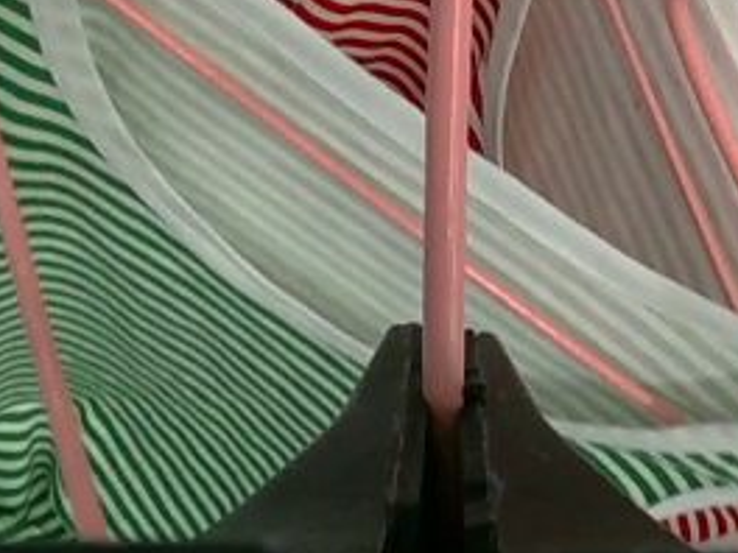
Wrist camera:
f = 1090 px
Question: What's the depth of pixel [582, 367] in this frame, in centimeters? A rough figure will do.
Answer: 30 cm.

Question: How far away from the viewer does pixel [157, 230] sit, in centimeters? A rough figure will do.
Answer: Roughly 33 cm.

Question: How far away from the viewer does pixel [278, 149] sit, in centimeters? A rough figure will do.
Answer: Maybe 29 cm.

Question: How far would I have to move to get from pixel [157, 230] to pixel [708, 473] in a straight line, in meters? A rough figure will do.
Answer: About 0.18 m.

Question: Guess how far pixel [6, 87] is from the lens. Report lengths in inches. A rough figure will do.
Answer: Approximately 11 in.

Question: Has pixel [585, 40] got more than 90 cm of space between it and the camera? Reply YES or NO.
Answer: NO.

